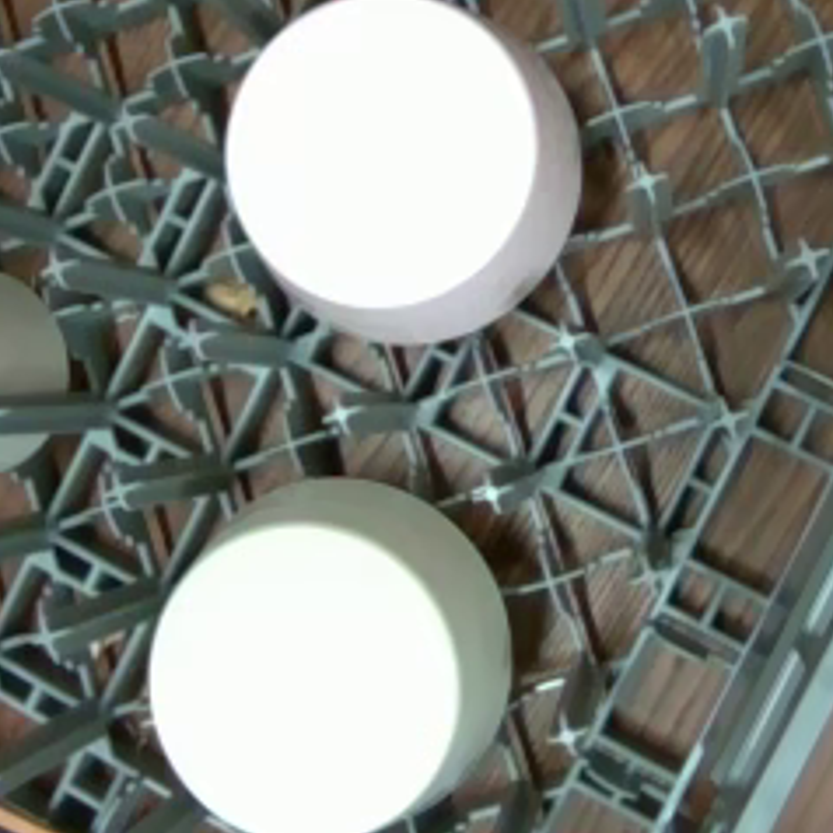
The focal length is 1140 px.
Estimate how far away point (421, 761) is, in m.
0.339
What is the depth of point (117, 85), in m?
0.451
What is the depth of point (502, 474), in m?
0.414
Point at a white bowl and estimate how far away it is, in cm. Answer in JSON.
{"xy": [327, 663], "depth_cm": 34.2}
